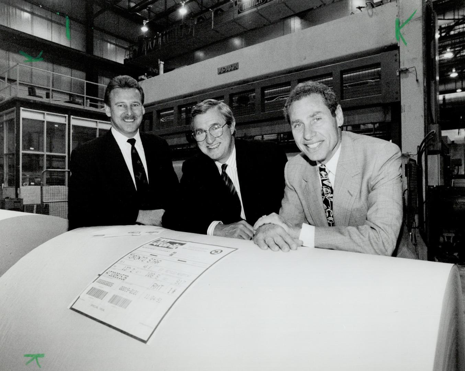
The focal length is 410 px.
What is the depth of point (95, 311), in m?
0.791
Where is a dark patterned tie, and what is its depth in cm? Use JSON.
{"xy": [326, 194], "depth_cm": 132.0}
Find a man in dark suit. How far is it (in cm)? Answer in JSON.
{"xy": [121, 168], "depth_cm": 156.2}
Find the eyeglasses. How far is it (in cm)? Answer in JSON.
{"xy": [211, 130], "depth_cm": 159.2}
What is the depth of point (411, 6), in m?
1.640
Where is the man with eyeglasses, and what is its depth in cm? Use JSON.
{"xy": [227, 178], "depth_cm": 166.9}
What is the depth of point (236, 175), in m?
1.664
